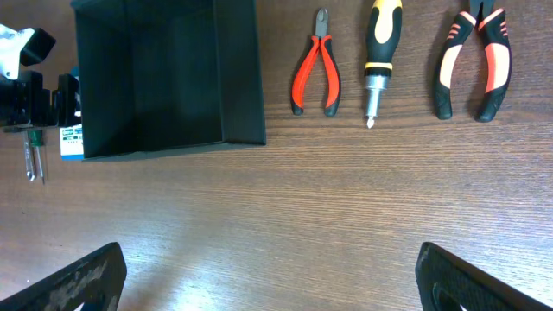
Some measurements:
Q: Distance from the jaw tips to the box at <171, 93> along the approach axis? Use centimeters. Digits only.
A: 30.2
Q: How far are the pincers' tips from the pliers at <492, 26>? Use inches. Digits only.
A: 10.3
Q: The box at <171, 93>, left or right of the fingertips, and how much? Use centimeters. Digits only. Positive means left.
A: +13.9
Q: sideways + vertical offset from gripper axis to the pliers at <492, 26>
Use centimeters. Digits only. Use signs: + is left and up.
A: (-17.8, +7.2)
